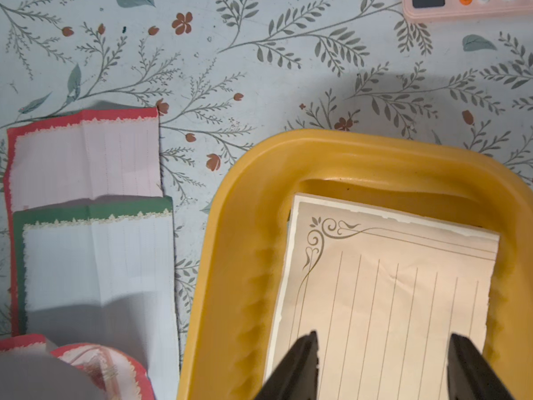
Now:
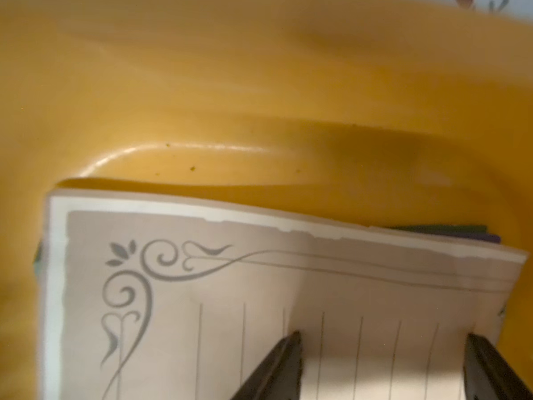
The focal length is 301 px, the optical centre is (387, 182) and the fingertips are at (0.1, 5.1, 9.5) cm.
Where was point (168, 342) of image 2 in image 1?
[330, 267]
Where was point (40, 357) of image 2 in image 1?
[284, 260]
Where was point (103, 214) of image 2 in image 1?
[311, 204]
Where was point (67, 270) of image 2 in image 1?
[296, 226]
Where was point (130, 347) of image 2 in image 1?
[314, 264]
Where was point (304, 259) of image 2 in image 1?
[391, 233]
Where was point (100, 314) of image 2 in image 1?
[305, 247]
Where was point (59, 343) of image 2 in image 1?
[290, 255]
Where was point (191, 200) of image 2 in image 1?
[345, 201]
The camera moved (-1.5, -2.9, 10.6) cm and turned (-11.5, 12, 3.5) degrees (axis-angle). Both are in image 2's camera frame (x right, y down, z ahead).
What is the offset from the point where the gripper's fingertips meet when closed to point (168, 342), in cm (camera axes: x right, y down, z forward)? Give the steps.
Match in image 1: (330, 267)
Lens distortion: small
With the camera's turn undone = (330, 267) rotated by (11.5, -12, -3.5) degrees = (268, 213)
Shift in y = 213 - 342 = -129 px
Pixels from centre = 213 - 182 = 31 px
Depth = (focal length * move down - pixels from centre * move ahead) / shift = (301 * (-2.9) - 31 * 10.6) / (-129) = (-872.9 - 328.6) / (-129) = -1201.5 / (-129) = 9.3 cm
Right of the camera ~ -6.8 cm
Down from the camera ~ 4.6 cm
From the fingertips = (right, down, depth) - fingertips = (-6.8, 4.6, 9.3) - (0.1, 5.1, 9.5) = (-6.9, -0.5, -0.2) cm
Between the fingers? no
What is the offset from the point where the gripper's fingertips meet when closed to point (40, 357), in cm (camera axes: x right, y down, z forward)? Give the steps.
Match in image 1: (284, 260)
Lens distortion: small
With the camera's turn undone = (284, 260) rotated by (11.5, -12, -3.5) degrees = (216, 211)
Shift in x = 216 - 40 = 176 px
Pixels from centre = 216 - 387 = -171 px
Depth = (focal length * move right - pixels from centre * move ahead) / shift = (301 * (-1.5) - (-171) * 10.6) / 176 = (-451.5 - (-1812.6)) / 176 = 1361.1 / 176 = 7.7 cm
Right of the camera ~ -8.9 cm
Down from the camera ~ 4.2 cm
From the fingertips = (right, down, depth) - fingertips = (-8.9, 4.2, 7.7) - (0.1, 5.1, 9.5) = (-9.0, -0.9, -1.8) cm
Between the fingers? no
